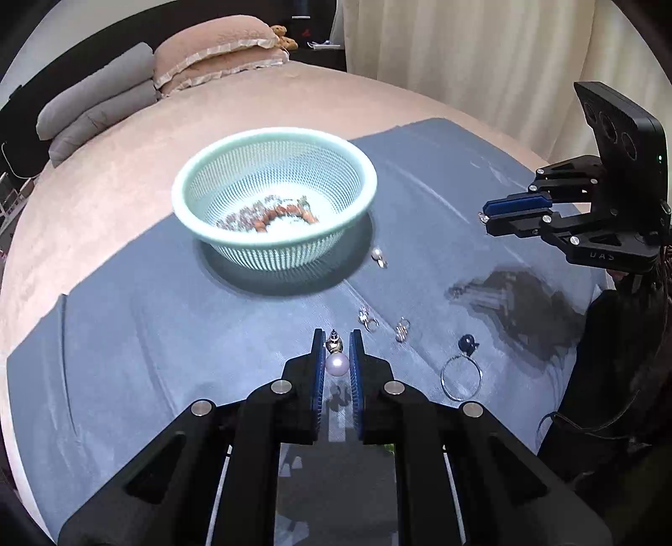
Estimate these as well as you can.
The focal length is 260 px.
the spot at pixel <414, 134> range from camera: 454 millimeters.
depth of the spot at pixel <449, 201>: 337 millimeters.
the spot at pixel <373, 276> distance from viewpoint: 263 millimeters.
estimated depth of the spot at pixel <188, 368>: 193 millimeters.
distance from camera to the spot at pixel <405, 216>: 314 millimeters.
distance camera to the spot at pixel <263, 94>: 610 millimeters.
